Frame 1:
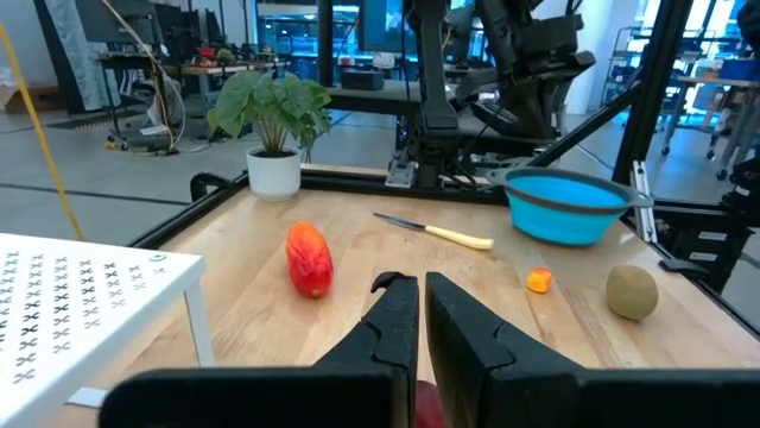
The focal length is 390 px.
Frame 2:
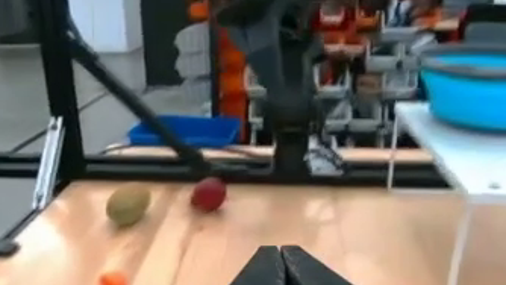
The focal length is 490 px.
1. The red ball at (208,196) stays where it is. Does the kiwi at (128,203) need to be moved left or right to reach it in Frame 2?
Right
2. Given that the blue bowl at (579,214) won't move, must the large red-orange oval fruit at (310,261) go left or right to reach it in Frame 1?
Right
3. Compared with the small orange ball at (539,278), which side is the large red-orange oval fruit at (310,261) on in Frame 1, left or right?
Left
